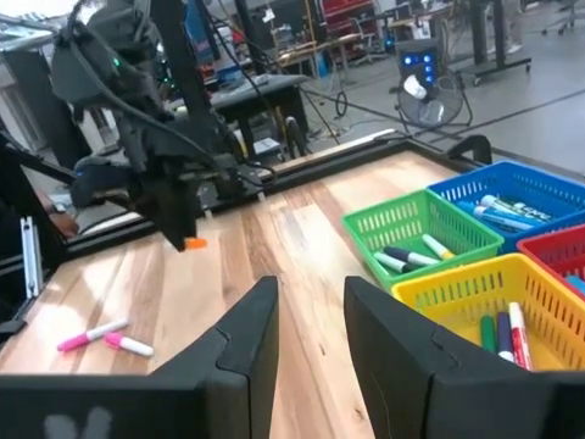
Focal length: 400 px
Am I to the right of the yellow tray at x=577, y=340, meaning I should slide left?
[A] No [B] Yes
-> A
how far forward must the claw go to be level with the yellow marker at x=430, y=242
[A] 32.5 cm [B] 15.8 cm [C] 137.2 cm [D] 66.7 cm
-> A
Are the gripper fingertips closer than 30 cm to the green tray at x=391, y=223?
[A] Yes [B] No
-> B
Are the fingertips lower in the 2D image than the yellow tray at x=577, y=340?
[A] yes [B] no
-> B
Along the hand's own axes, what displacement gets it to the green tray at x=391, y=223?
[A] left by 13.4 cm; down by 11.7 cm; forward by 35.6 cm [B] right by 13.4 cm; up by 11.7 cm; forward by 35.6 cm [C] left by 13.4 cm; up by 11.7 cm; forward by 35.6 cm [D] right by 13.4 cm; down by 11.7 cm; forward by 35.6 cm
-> D
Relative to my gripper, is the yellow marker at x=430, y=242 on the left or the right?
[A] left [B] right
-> B
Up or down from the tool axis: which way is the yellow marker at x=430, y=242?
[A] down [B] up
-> A
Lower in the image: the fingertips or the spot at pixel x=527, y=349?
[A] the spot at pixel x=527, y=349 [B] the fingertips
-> A
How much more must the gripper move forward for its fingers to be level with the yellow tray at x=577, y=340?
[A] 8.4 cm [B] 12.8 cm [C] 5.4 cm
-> B
